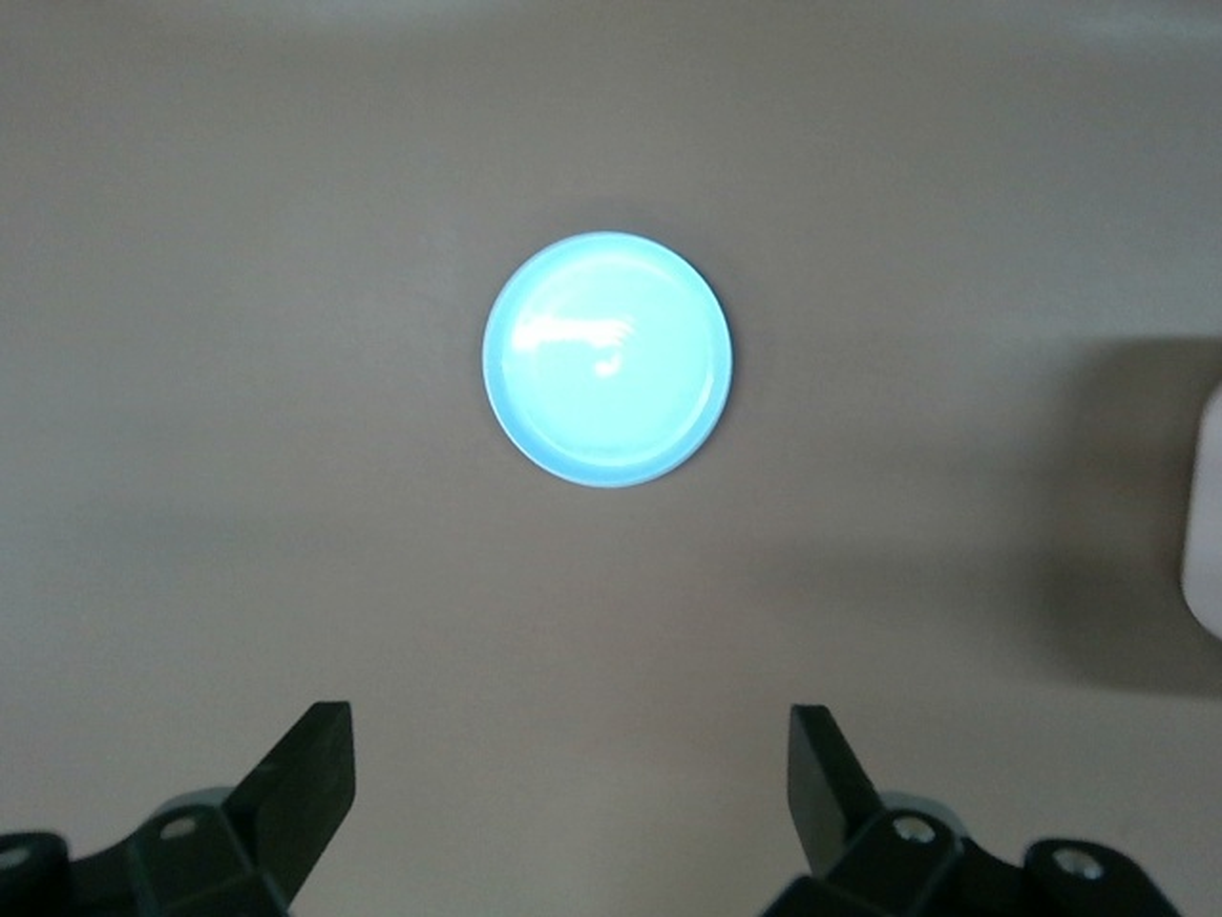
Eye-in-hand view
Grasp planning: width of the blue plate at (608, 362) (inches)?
7.3
